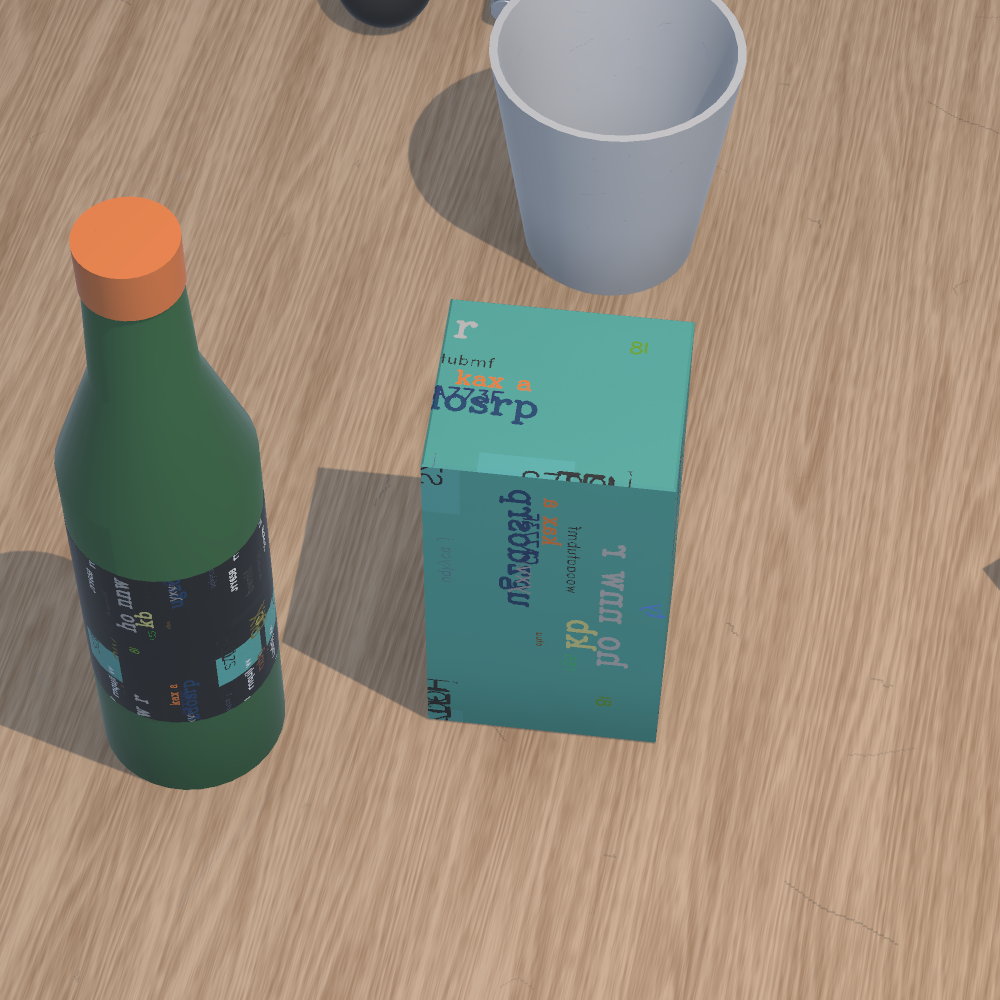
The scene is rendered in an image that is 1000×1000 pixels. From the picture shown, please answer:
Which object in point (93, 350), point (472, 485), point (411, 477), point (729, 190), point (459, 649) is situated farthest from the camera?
point (729, 190)

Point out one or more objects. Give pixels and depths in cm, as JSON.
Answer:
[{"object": "cup", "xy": [622, 86], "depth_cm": 108.6}]

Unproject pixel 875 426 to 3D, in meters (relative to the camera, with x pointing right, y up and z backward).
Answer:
(0.134, 0.026, -1.042)

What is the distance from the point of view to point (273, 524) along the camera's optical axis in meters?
1.01

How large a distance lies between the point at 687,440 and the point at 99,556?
261 millimetres

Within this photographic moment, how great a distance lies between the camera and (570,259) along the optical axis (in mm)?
1065

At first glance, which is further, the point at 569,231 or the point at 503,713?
the point at 569,231

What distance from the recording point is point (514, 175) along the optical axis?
105.8 cm

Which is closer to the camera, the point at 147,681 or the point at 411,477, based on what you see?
the point at 147,681

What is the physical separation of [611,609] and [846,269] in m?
0.24

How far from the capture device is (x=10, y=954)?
35.90 inches

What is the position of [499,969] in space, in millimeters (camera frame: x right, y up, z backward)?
(0, -146, -909)

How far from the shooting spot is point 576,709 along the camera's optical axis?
3.115 ft

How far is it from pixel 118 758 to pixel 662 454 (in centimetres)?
22.0

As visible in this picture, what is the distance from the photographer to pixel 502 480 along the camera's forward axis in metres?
0.86

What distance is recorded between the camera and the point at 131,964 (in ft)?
2.98

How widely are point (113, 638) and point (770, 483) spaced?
10.13 inches

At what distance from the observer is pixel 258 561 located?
0.88 metres
